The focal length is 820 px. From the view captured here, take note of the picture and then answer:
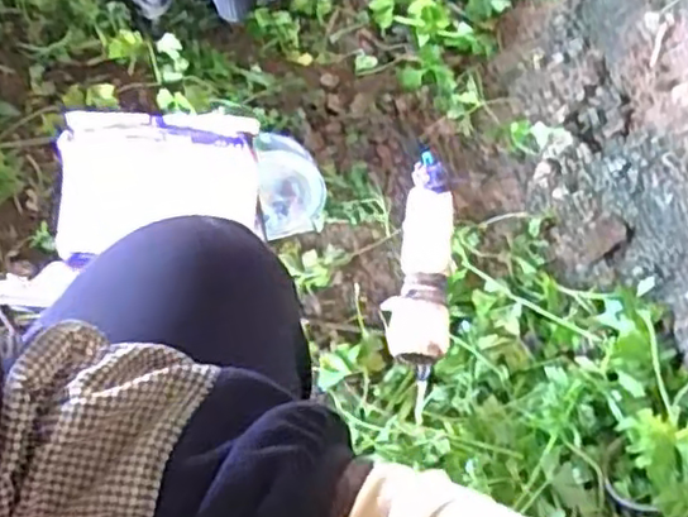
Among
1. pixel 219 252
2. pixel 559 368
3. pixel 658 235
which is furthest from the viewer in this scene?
pixel 658 235

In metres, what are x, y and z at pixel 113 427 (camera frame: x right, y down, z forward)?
(-0.090, 0.066, 0.313)

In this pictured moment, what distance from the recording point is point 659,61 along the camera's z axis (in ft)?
3.527

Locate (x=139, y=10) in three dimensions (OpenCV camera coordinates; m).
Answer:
(-0.295, -0.358, 1.171)

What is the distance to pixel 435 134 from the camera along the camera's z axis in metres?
1.102

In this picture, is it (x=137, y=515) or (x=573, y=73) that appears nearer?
(x=137, y=515)

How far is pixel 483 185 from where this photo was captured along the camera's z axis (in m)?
1.057

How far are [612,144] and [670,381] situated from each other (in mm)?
336

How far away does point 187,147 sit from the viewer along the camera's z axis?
72.9 centimetres

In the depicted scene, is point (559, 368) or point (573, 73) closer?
point (559, 368)

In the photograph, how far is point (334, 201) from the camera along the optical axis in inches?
41.21

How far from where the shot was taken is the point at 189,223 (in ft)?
1.524

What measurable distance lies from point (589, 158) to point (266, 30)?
0.523 metres

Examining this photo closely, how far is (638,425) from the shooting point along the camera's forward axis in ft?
2.570

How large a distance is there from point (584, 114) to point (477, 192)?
177 mm

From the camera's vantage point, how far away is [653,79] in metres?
1.069

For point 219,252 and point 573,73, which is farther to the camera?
point 573,73

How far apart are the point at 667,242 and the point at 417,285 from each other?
38.1cm

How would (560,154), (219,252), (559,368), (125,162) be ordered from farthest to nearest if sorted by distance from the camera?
(560,154) → (559,368) → (125,162) → (219,252)

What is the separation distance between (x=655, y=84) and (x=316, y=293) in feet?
1.661

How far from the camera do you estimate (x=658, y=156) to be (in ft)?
3.287

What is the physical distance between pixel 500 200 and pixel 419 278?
1.236ft

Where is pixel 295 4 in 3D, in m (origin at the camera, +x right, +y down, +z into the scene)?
(-0.076, -0.395, 1.278)
